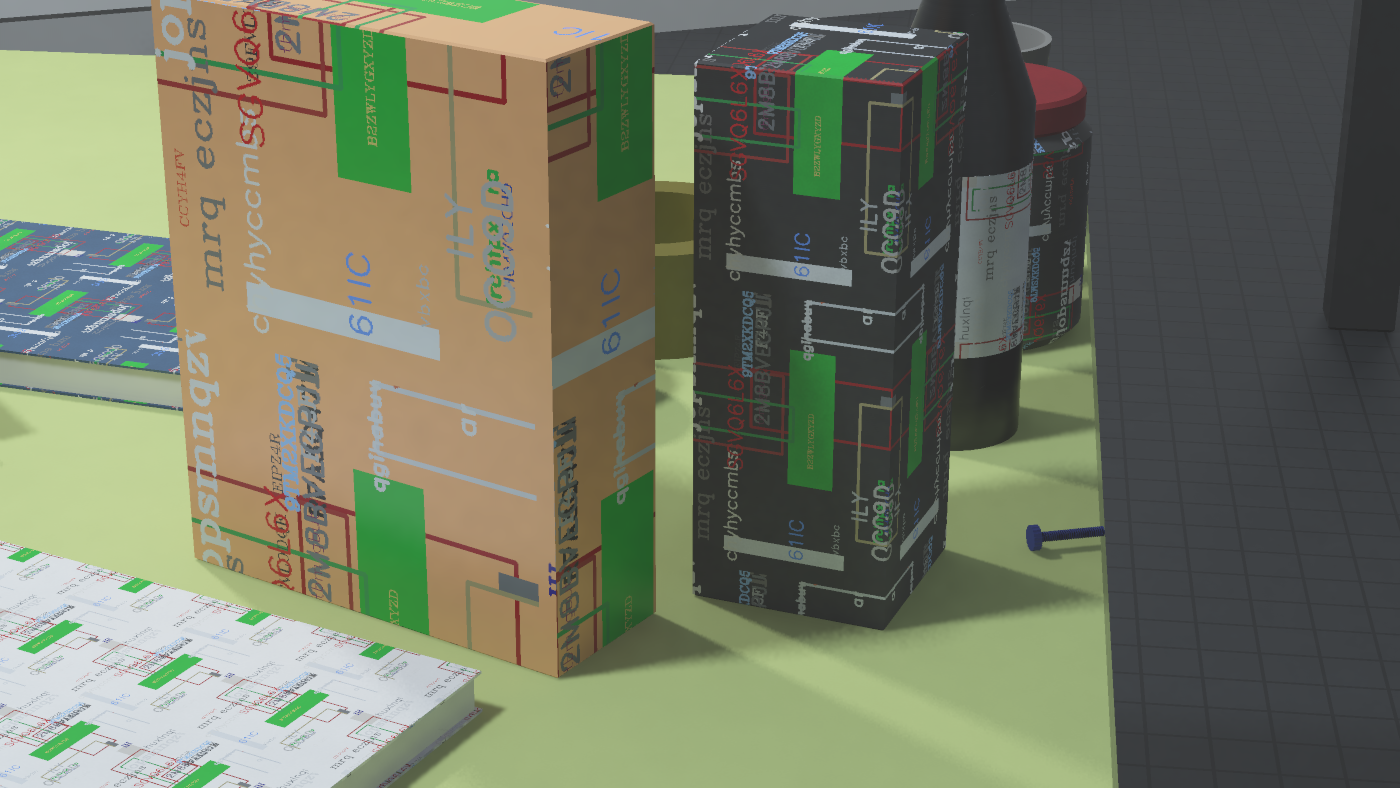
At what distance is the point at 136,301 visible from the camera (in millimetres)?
1127

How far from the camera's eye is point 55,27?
386.6 centimetres

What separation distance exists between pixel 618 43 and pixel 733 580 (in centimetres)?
20.4

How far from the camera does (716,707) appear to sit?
2.702 ft

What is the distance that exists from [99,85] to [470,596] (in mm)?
778

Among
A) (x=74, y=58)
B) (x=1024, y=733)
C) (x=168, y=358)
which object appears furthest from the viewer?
(x=74, y=58)

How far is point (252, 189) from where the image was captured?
0.847 m

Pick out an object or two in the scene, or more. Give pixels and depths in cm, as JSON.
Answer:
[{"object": "box", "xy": [419, 309], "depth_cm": 82.2}]

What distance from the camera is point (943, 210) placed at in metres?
0.864

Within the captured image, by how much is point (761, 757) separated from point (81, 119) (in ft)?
2.661

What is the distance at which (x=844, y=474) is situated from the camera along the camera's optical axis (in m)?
0.857

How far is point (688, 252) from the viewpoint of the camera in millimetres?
1097

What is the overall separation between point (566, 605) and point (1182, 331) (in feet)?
7.164

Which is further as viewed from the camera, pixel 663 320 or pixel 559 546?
pixel 663 320

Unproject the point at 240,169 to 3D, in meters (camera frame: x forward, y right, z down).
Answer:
(0.847, -0.154, -0.075)

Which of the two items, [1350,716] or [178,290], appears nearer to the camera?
[178,290]

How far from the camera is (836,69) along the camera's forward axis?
81.6cm

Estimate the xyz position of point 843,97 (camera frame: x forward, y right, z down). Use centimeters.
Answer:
(80.9, 4.6, -9.5)
